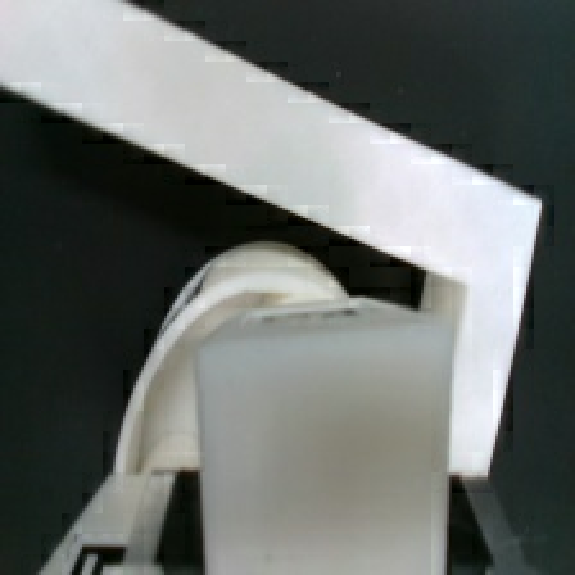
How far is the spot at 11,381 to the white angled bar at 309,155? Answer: 123 millimeters
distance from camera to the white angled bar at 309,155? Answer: 120 millimeters
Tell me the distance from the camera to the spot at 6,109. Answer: 139 millimeters
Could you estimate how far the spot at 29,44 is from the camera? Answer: 109 millimeters
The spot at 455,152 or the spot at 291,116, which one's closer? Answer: the spot at 291,116
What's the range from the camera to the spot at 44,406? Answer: 155 millimeters
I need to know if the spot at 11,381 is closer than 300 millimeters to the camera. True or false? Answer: true
